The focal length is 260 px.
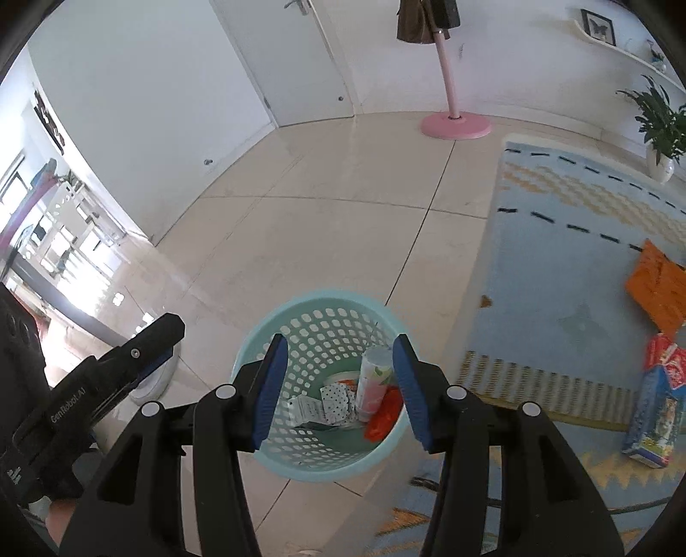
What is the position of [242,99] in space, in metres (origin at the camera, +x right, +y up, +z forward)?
(-0.762, 1.372, 1.578)

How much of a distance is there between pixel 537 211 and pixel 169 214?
1.844 m

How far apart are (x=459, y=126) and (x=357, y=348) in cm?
113.4

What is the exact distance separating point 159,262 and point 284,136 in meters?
1.198

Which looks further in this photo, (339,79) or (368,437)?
(339,79)

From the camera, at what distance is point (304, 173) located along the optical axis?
3.925 ft

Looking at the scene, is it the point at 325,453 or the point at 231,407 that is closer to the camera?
the point at 231,407

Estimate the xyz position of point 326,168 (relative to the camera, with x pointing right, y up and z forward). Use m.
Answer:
(-0.074, 0.514, 1.158)

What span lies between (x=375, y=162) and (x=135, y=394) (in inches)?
52.98

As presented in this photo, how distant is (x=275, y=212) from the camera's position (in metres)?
1.062

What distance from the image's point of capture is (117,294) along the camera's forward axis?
4.132 feet

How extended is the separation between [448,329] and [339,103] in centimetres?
160.6

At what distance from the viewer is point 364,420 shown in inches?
16.80

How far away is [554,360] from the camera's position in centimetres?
12.5

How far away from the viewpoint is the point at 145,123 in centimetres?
107.1

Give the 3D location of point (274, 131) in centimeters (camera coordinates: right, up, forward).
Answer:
(-54.7, 118.8, 185.2)

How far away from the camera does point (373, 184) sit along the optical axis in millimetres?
963

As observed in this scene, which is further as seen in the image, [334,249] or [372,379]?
[334,249]

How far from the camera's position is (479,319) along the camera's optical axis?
0.161 meters

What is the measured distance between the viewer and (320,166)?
1.192m

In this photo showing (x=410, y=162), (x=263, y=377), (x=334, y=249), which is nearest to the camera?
(x=263, y=377)

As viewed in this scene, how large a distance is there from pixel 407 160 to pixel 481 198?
0.383 meters

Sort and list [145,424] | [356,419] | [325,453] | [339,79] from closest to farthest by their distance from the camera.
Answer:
1. [145,424]
2. [325,453]
3. [356,419]
4. [339,79]
